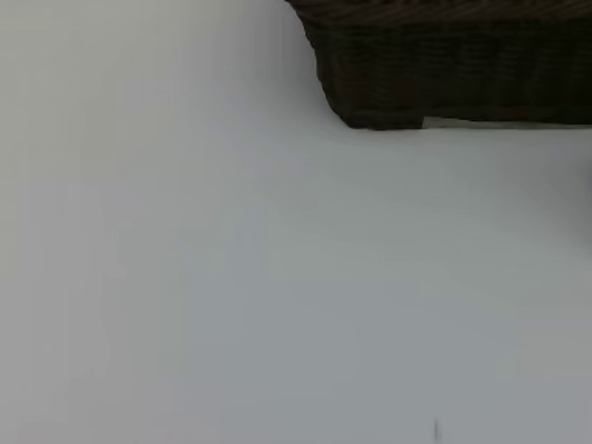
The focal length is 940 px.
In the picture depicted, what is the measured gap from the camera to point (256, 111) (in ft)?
1.810

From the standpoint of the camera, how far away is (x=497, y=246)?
482 millimetres

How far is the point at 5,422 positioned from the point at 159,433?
67 mm

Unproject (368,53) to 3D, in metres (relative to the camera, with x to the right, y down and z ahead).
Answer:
(0.037, -0.086, 0.486)

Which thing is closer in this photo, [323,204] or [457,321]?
[457,321]

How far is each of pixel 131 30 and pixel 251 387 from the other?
0.898 ft

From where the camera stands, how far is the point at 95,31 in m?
0.599

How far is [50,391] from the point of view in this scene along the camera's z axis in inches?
16.72

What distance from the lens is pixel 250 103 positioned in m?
0.556

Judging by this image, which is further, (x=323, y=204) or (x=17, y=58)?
(x=17, y=58)

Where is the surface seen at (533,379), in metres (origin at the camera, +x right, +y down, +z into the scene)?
(0.109, 0.072, 0.428)

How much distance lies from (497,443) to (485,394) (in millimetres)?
25

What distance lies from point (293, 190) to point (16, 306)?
0.502 feet

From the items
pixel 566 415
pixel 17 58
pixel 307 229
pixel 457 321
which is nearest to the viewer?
pixel 566 415

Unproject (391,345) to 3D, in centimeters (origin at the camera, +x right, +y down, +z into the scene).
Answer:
(4.5, 5.8, 44.1)

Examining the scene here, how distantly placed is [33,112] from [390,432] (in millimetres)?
282

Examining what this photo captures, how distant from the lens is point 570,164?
52.3 cm

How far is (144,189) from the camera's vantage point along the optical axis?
20.05 inches

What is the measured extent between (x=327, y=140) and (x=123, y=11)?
173 mm

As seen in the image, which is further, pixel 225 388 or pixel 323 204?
pixel 323 204

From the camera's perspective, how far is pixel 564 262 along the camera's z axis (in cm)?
47.5

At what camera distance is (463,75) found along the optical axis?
1.647 feet

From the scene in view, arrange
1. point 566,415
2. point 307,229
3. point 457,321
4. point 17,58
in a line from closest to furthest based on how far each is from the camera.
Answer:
point 566,415 < point 457,321 < point 307,229 < point 17,58
